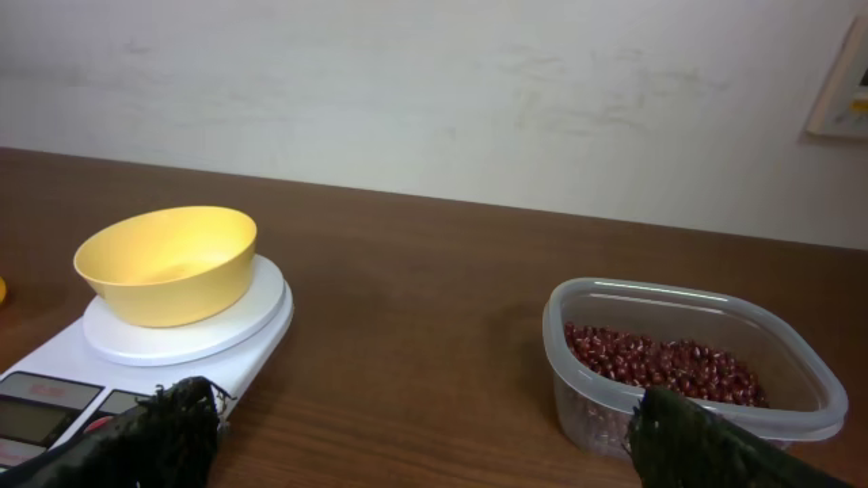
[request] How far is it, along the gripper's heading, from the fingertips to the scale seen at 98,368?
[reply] 15.8 cm ahead.
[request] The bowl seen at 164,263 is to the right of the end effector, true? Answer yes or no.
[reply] No
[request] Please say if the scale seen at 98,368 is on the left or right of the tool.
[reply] Going by the photo, left.
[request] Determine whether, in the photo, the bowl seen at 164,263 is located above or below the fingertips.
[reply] The bowl seen at 164,263 appears above the fingertips in the photo.
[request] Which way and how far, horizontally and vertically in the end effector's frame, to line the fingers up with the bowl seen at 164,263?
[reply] The in-plane displacement from the gripper axis to the bowl seen at 164,263 amounts to 22.5 cm to the left and 9.7 cm down.
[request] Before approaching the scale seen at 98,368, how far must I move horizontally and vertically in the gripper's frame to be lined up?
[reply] It's 22.3 cm to the left and 12.6 cm down.
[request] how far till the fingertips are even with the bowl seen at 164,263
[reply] 25.4 cm more.
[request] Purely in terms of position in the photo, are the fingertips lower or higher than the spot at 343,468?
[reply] In the photo, the fingertips appear higher than the spot at 343,468.
